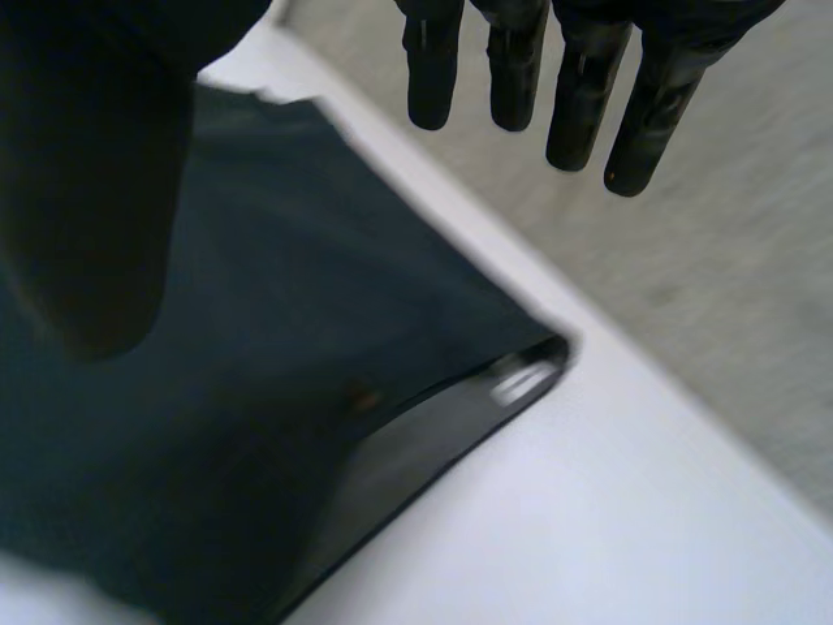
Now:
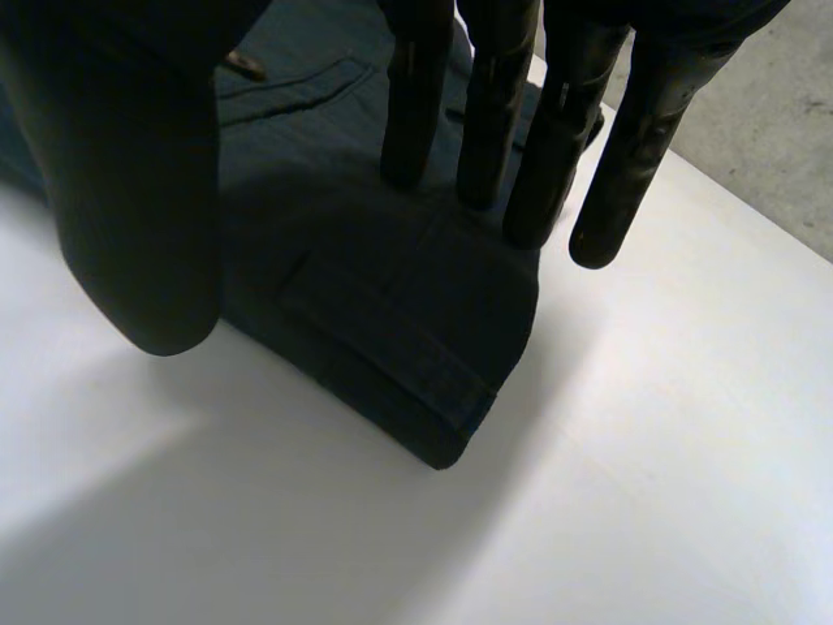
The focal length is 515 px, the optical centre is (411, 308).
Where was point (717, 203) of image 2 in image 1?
[749, 489]
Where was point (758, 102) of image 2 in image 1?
[786, 383]
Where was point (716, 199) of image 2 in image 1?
[747, 483]
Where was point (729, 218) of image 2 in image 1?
[762, 512]
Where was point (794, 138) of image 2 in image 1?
[822, 424]
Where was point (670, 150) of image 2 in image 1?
[700, 410]
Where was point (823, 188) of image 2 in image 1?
out of view
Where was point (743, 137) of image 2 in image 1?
[771, 410]
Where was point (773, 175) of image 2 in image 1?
[800, 452]
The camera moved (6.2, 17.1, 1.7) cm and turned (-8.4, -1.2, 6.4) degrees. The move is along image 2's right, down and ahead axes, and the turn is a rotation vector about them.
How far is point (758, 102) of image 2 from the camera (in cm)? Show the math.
Same point in image 1: (786, 383)
Lens distortion: small
Corrected for the turn = (786, 383) rotated by (8.4, 1.2, -6.4) degrees = (803, 265)
Parallax in y = 265 - 102 = 163 px
Pixels from centre = 265 - 308 = -43 px
Depth = (focal length * move down - pixels from centre * move ahead) / parallax = (515 * 17.1 - (-43) * 1.7) / 163 = (8806.5 - (-73.1)) / 163 = 8879.6 / 163 = 54.5 cm
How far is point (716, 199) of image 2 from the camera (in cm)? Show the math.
Same point in image 1: (747, 483)
Lens distortion: small
Corrected for the turn = (747, 483) rotated by (8.4, 1.2, -6.4) degrees = (764, 366)
Parallax in y = 366 - 199 = 167 px
Pixels from centre = 366 - 308 = 58 px
Depth = (focal length * move down - pixels from centre * move ahead) / parallax = (515 * 17.1 - 58 * 1.7) / 167 = (8806.5 - 98.6) / 167 = 8707.9 / 167 = 52.1 cm
